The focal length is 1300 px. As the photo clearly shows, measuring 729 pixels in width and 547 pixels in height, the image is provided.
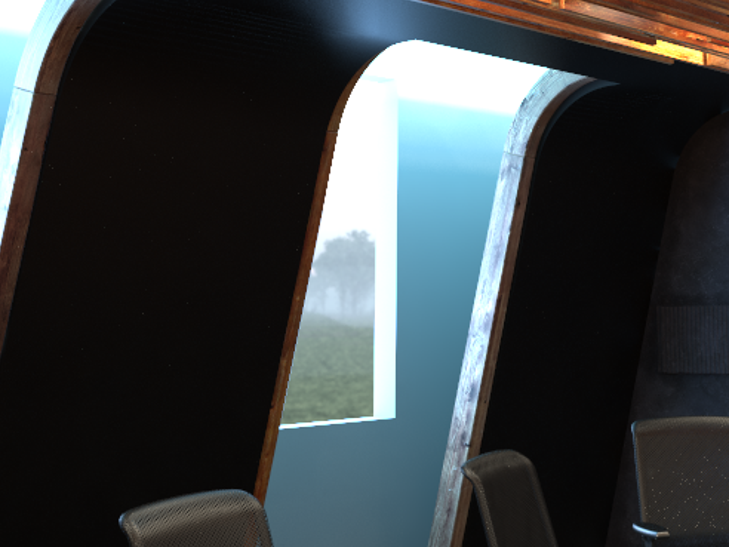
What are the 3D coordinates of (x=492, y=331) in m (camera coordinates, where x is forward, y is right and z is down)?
(8.17, 0.79, 0.35)

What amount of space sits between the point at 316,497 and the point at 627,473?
7.71ft

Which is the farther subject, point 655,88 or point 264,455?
point 655,88

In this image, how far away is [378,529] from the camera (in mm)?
8750

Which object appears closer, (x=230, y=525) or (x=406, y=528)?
(x=230, y=525)

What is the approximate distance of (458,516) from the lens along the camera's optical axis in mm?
8364

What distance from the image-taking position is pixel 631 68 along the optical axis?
23.3ft

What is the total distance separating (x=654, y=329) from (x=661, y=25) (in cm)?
396

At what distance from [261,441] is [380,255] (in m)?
2.24

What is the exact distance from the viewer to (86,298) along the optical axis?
20.2 feet

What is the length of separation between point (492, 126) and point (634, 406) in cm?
223

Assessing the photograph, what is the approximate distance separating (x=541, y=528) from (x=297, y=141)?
8.47 ft

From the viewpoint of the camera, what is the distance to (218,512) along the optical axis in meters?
3.93

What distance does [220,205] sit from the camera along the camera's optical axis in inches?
256

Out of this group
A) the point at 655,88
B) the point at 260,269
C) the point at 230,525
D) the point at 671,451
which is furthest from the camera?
the point at 655,88

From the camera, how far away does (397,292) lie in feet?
29.2

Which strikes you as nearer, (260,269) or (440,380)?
(260,269)

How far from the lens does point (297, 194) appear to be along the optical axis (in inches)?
268

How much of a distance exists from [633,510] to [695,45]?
4416 millimetres

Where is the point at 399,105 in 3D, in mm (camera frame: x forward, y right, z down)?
(8934, 228, -1133)

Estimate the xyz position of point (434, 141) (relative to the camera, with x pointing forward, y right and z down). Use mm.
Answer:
(9169, 486, -912)

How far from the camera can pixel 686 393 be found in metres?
9.05

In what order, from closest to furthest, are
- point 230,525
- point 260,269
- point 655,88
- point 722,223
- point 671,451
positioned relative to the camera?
point 230,525
point 671,451
point 260,269
point 655,88
point 722,223
